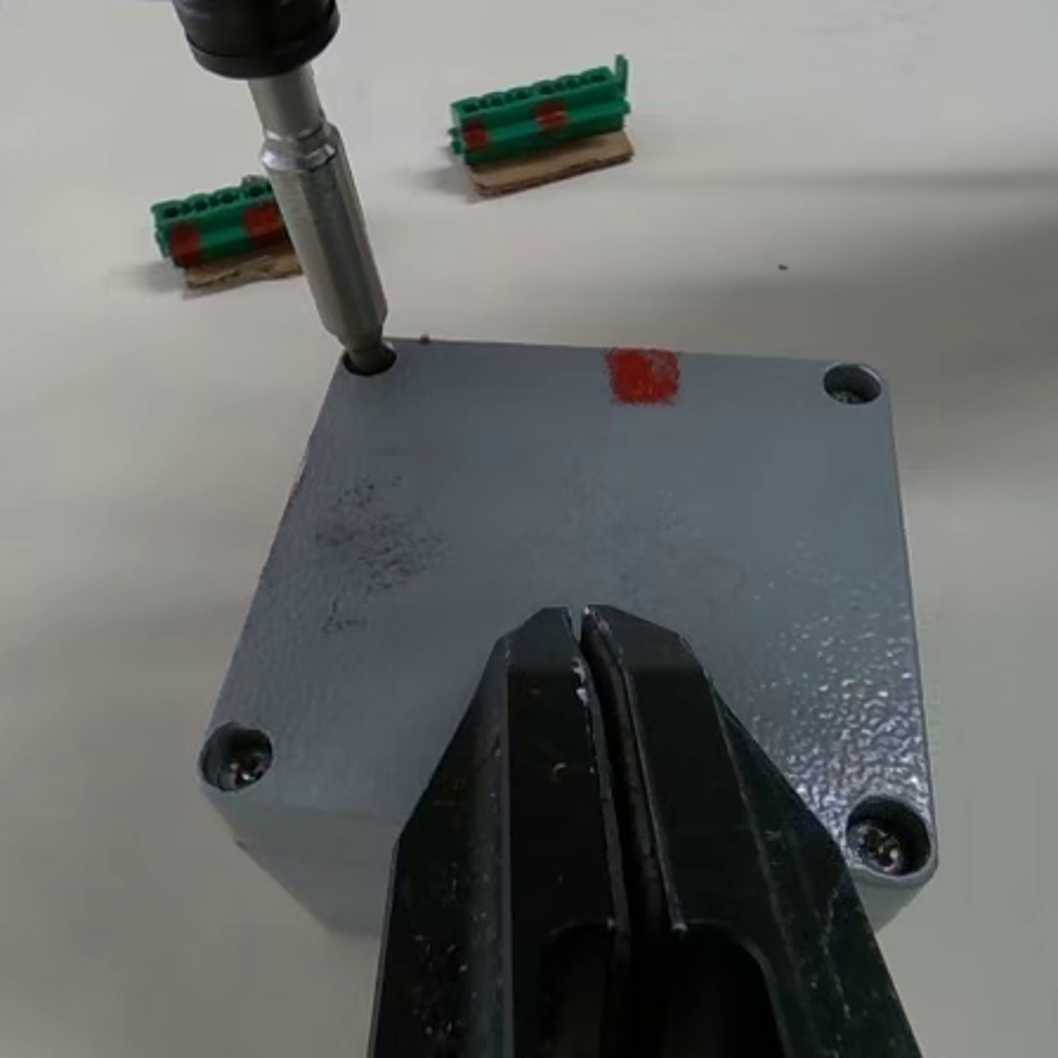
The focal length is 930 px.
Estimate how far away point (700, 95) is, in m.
0.267
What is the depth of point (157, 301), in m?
0.232
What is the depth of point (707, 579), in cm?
11.1
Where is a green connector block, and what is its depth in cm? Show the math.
Location: (504, 123)
Edge pixels: (452, 139), (625, 90)
Span in pixels = sqrt((625 - 452)^2 + (139 - 90)^2) = 180 px
Physical span ≈ 4.7 cm
Depth = focal length * physical span / span in pixels = 930 * 4.7 / 180 = 24.3 cm
